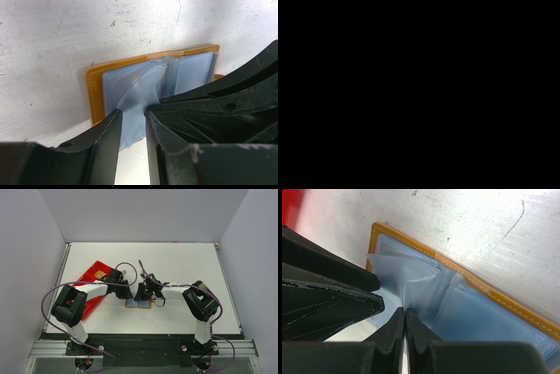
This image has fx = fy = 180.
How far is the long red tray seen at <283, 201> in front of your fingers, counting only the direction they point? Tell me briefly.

The long red tray seen at <283, 201> is 0.133 m ahead.

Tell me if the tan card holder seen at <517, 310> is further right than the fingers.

Yes

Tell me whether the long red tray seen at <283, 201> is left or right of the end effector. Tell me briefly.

It's left for the long red tray seen at <283, 201>.

